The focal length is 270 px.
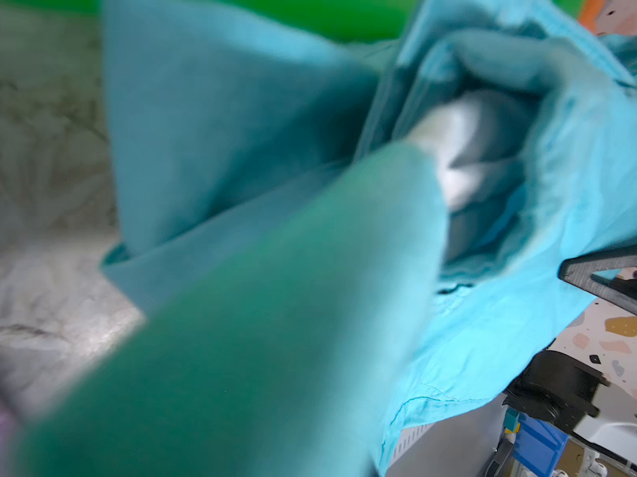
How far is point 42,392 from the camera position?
127mm

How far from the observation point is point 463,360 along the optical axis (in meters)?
0.19

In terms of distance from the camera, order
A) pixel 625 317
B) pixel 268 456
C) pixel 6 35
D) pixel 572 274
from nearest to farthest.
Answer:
pixel 268 456 → pixel 6 35 → pixel 572 274 → pixel 625 317

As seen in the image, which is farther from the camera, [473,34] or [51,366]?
[51,366]

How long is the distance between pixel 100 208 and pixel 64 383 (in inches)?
3.32

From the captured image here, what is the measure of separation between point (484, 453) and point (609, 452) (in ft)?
1.34

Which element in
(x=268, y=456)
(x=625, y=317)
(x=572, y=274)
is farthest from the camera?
(x=625, y=317)

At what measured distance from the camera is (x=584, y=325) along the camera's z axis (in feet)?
1.88

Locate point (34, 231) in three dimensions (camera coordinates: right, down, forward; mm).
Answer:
(-121, -3, 114)

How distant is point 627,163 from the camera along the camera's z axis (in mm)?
116

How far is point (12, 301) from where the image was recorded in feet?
0.38

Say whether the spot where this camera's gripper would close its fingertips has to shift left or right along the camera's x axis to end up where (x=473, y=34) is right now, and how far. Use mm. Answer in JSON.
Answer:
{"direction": "right", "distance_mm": 33}

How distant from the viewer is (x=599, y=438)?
1.087ft

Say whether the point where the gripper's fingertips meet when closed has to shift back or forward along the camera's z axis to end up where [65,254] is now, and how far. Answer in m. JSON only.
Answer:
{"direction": "forward", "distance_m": 0.027}

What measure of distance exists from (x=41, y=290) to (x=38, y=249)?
1.8 centimetres

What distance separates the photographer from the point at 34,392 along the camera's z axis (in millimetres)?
125

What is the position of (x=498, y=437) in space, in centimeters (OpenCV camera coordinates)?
(48.7, 50.6, 71.3)

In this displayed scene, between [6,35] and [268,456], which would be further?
[6,35]

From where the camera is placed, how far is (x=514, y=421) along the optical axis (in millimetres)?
697

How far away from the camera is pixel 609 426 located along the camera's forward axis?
32.0 centimetres

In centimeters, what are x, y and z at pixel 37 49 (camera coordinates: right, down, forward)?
(-10.8, -6.8, 10.4)

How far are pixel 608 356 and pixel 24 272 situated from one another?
880mm

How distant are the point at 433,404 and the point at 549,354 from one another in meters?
0.30

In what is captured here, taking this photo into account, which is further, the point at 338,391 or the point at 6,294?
the point at 6,294

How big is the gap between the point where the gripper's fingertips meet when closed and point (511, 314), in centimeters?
16.8

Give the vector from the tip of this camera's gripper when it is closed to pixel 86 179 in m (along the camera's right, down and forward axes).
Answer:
(-0.104, -0.077, 0.026)
